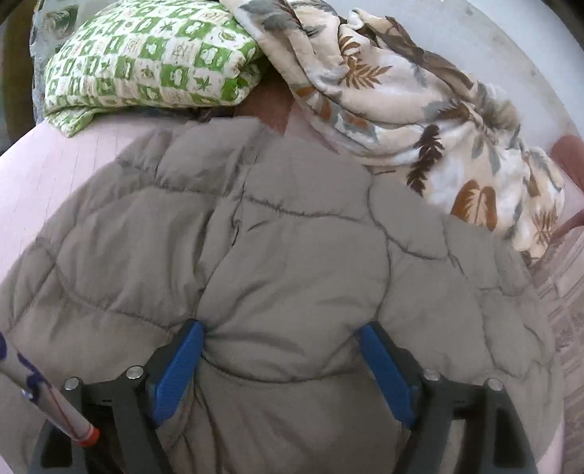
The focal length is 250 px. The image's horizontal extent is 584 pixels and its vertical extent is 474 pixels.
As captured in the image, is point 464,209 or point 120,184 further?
point 464,209

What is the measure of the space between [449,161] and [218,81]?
0.39m

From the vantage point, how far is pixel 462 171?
36.3cm

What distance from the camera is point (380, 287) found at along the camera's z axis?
0.13 m

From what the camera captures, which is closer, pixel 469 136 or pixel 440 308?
pixel 440 308

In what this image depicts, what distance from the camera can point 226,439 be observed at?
76 mm

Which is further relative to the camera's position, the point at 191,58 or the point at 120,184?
the point at 191,58

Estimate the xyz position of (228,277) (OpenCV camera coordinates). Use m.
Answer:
(-0.030, 0.019, 0.113)

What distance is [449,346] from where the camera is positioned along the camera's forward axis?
0.11 m

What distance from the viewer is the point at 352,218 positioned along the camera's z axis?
0.15 meters

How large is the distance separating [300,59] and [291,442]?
399mm

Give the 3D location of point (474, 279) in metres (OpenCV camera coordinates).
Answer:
(0.160, 0.033, 0.168)

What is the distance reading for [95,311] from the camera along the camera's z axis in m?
0.09

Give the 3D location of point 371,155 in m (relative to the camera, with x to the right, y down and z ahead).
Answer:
(0.125, -0.130, 0.356)

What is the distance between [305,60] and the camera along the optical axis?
0.930ft

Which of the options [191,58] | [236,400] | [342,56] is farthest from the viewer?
[342,56]

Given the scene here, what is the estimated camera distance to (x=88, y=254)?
96mm

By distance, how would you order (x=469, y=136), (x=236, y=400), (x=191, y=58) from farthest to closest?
(x=469, y=136) → (x=191, y=58) → (x=236, y=400)

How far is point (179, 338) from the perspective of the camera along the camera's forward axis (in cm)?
8.5

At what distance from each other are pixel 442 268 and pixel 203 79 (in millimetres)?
341

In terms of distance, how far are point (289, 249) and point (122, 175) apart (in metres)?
0.13

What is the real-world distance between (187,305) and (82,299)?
0.198 feet

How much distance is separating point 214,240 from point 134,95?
1.160 feet
